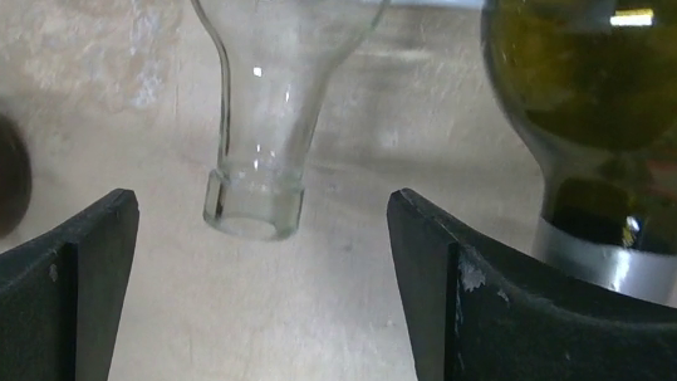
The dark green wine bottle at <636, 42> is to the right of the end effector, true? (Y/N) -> Y
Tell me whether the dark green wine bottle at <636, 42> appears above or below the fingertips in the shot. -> above
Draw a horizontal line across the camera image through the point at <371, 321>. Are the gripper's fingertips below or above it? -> above
